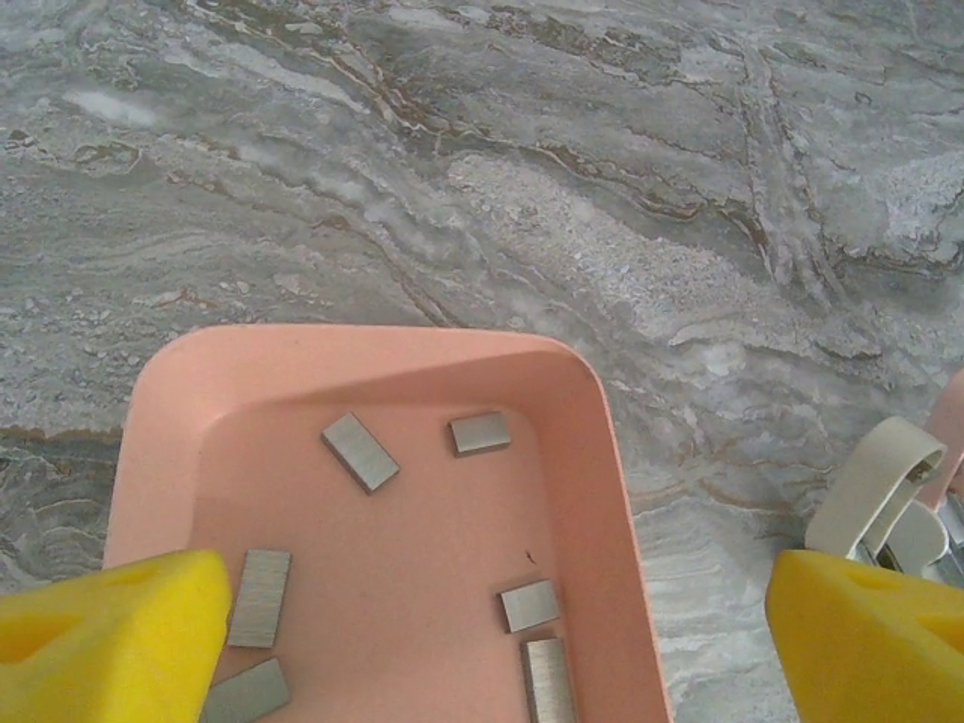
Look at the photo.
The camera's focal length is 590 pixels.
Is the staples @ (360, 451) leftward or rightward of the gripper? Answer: Left.
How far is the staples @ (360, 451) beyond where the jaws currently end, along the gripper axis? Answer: 0.093 meters.
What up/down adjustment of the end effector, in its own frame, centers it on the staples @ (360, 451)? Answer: Down by 0.038 meters.
